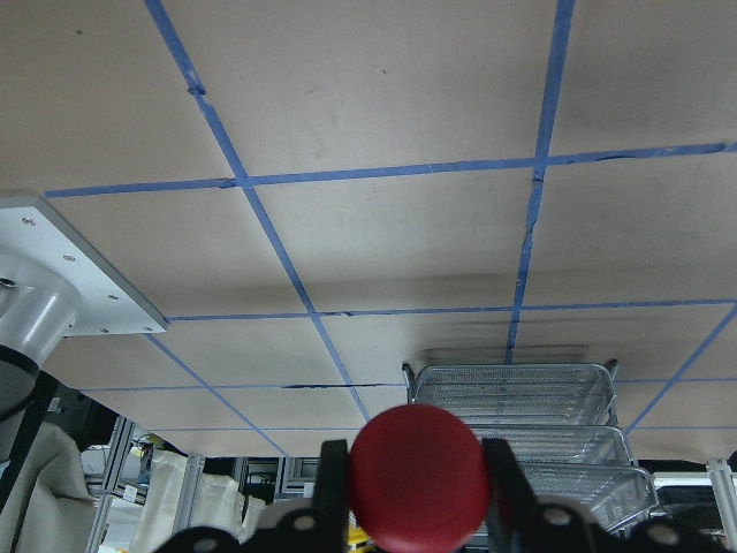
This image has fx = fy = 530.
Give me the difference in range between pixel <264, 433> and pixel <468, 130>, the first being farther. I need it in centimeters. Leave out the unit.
72.1
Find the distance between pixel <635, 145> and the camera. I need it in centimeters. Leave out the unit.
39.3
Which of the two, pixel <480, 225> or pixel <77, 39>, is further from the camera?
pixel <480, 225>
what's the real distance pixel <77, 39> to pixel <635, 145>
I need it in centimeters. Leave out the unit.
38.8
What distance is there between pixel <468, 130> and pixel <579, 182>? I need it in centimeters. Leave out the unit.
11.0
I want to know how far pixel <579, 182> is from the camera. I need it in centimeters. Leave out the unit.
42.9
